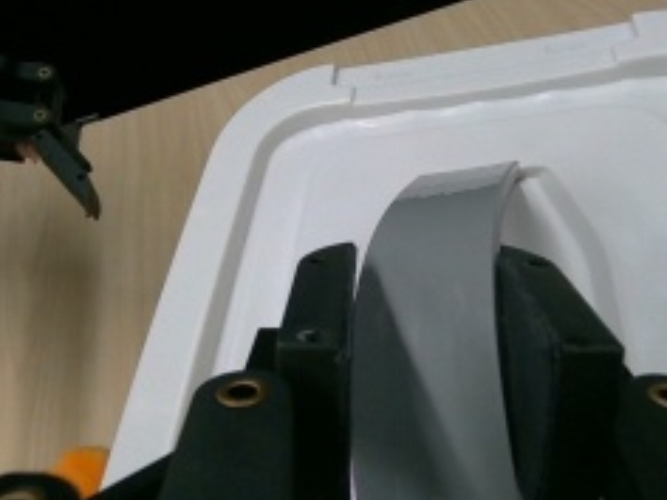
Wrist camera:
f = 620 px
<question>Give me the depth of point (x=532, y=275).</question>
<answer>0.085 m.</answer>
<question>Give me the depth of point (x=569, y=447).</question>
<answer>0.071 m.</answer>
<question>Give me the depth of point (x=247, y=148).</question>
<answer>0.191 m.</answer>
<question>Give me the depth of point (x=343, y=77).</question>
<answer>0.201 m.</answer>
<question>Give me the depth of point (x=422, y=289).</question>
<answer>0.088 m.</answer>
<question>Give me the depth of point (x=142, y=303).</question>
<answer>0.369 m.</answer>
